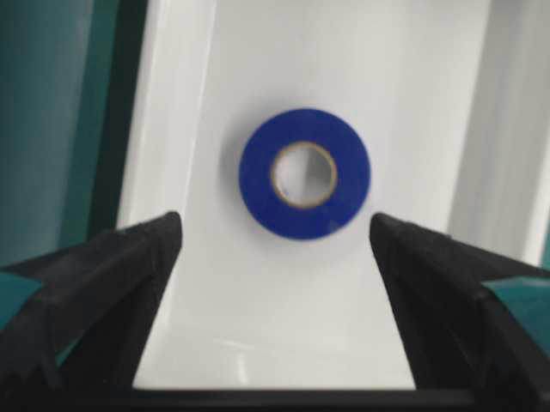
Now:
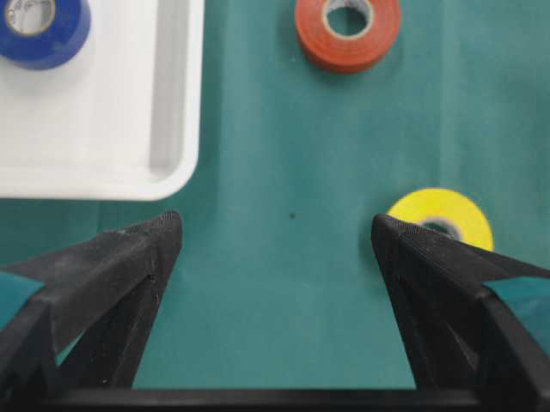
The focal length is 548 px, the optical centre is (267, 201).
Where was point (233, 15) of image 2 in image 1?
out of view
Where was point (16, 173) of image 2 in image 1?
[262, 358]
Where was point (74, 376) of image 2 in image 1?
on the gripper
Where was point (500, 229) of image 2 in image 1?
out of view
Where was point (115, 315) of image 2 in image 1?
on the gripper
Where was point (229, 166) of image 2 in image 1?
hidden
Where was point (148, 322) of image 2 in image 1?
on the gripper
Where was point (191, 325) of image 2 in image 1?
out of view
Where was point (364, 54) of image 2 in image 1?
out of view
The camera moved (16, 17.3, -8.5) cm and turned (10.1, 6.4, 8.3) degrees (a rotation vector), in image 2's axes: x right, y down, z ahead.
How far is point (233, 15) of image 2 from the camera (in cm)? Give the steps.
Same point in image 1: out of view, so can't triangulate
Estimated depth ≈ 40.7 cm
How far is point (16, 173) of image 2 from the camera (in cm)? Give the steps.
Same point in image 1: (262, 358)
Lens distortion: small
With the camera's turn undone = (262, 358) rotated by (-10.1, -6.4, -8.3) degrees = (230, 474)
Disparity in y = 474 − 173 = 301 px
Pixels from centre = 474 − 201 = 273 px
Depth = (focal length × move down − pixels from centre × move ahead) ÷ disparity = (548 × 17.3 − 273 × (-8.5)) ÷ 301 = (9480.4 − (-2320.5)) ÷ 301 = 11800.9 ÷ 301 = 39.2 cm
